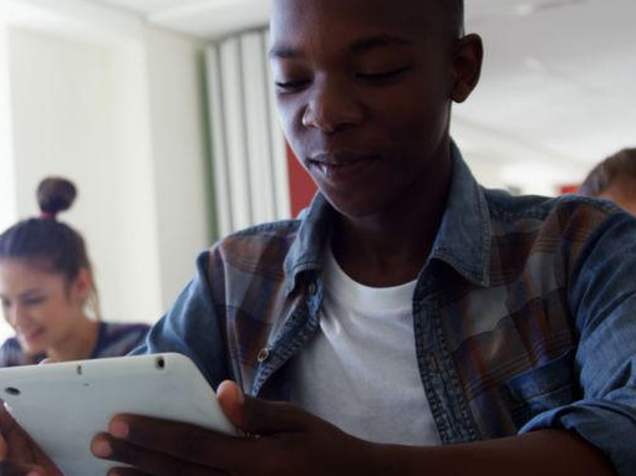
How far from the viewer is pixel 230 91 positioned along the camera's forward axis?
20.0 ft

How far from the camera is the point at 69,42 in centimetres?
571

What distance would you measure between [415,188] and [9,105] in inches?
166

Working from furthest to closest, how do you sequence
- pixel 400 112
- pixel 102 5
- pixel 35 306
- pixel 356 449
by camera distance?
1. pixel 102 5
2. pixel 35 306
3. pixel 400 112
4. pixel 356 449

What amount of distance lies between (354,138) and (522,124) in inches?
296

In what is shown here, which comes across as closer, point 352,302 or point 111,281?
point 352,302

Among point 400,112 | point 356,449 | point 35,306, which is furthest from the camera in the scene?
point 35,306

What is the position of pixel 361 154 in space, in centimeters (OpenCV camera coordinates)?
(4, -7, 122)

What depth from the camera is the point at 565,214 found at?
4.21 ft

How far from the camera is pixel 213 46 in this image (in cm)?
620

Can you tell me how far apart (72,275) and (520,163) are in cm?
619

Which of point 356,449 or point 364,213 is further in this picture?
point 364,213

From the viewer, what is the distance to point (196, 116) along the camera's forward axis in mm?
6164

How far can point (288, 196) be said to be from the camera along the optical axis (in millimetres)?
6045

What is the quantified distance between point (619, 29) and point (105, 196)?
8.59 ft

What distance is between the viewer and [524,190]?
9.98 meters

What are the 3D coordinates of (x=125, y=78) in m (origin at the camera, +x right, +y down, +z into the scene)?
(-0.83, -0.69, 5.91)

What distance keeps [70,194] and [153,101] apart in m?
2.24

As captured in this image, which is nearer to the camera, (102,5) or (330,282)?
(330,282)

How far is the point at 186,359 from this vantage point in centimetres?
89

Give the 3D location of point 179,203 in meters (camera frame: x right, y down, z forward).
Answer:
(-0.60, -0.15, 5.99)

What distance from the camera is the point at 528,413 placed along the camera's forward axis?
125 centimetres

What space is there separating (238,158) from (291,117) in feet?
15.9
